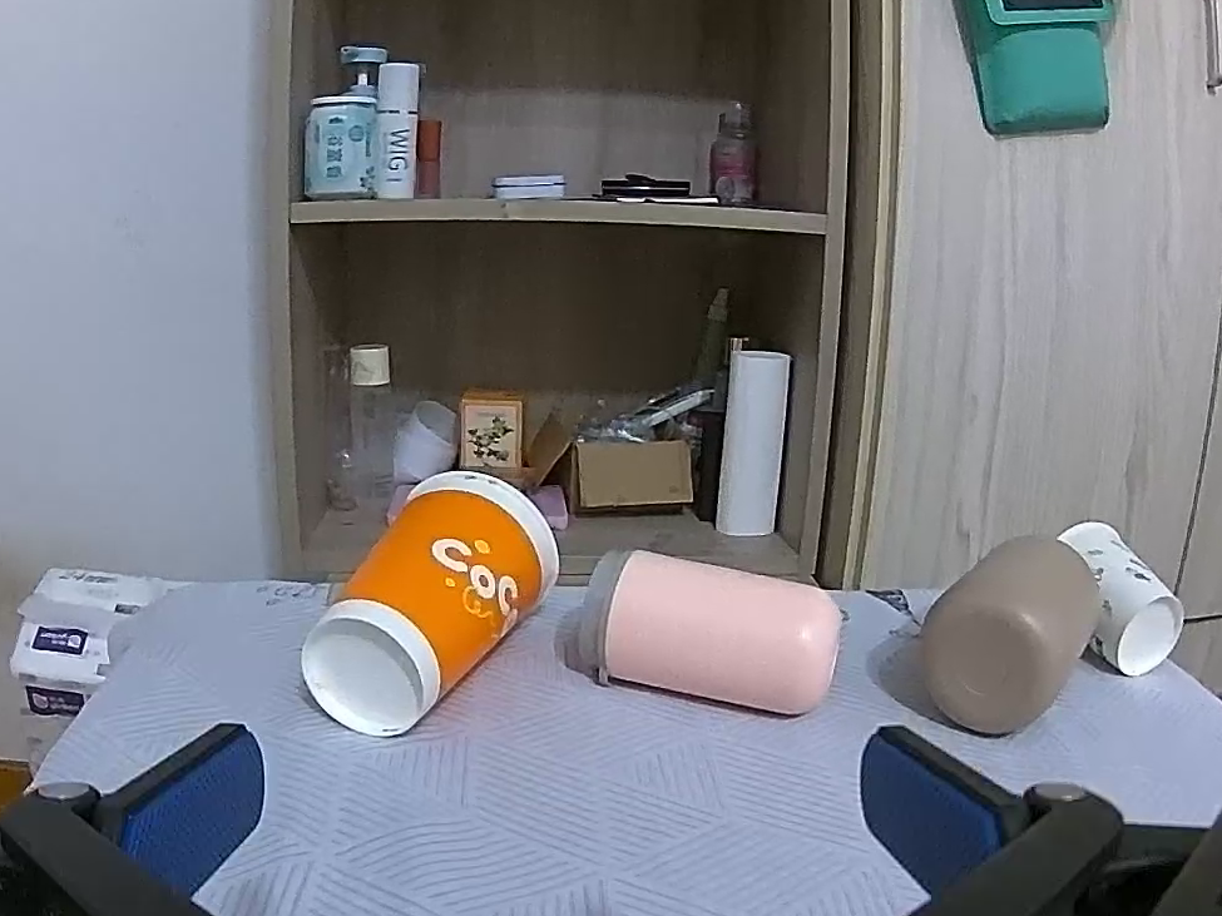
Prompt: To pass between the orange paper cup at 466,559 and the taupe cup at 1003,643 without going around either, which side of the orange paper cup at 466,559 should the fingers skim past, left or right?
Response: right

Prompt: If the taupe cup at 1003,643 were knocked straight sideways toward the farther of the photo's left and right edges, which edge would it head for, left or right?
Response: left

